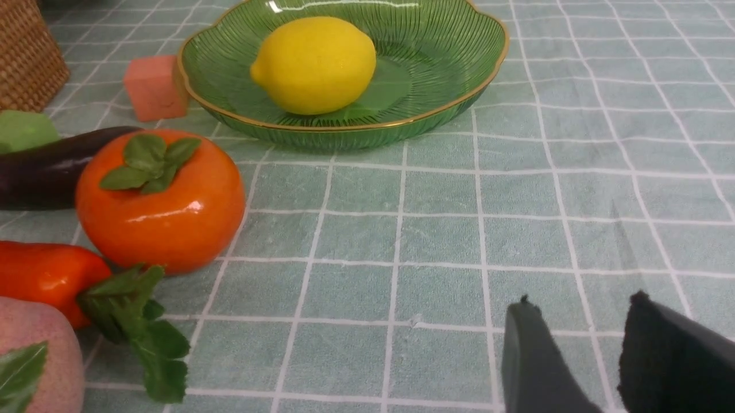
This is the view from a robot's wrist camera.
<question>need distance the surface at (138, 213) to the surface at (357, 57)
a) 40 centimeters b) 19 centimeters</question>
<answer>b</answer>
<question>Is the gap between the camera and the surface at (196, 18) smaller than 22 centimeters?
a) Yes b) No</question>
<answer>b</answer>
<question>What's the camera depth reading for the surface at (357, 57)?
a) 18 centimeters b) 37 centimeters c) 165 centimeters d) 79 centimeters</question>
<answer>b</answer>
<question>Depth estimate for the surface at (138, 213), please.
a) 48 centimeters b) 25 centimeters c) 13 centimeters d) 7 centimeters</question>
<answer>b</answer>
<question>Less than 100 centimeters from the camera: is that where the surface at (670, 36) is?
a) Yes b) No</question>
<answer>a</answer>
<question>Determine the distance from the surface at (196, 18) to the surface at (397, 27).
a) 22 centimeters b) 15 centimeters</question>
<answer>a</answer>
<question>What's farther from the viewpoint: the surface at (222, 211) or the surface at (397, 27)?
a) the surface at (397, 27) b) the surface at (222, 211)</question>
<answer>a</answer>
